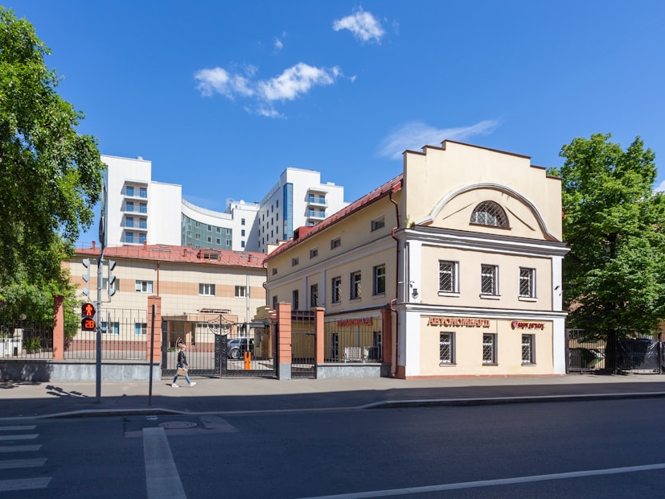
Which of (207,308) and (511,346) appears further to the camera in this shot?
(207,308)

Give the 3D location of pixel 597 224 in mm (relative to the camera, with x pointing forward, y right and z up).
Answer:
(27251, 13147, 1212)

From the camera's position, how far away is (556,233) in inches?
1022

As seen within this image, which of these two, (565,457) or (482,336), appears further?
(482,336)

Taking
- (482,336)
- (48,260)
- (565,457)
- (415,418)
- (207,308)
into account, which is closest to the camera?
(565,457)

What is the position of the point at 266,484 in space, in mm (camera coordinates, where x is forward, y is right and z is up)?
(6157, -748, -2666)

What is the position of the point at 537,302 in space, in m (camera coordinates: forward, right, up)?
(24.97, 9.33, -2.40)

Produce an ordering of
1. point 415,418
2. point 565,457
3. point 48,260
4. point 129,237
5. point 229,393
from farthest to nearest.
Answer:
point 129,237 > point 48,260 > point 229,393 > point 415,418 > point 565,457

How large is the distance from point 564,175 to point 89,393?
26.1m

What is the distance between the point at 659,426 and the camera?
429 inches

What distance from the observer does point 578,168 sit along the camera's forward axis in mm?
29678

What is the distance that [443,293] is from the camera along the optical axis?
74.8ft

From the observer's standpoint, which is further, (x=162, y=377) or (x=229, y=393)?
(x=162, y=377)

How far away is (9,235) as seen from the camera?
1694 cm

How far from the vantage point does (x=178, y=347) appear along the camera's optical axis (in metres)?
17.9

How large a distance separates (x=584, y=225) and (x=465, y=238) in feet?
29.9

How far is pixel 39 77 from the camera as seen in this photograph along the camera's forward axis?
48.0 feet

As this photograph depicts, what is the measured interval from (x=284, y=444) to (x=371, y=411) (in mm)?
5353

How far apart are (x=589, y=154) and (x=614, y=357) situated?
10.6 metres

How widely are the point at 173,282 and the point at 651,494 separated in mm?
43890

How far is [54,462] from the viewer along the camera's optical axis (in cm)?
717

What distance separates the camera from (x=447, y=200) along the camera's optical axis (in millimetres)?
23049

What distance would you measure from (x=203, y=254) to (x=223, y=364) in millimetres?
29456
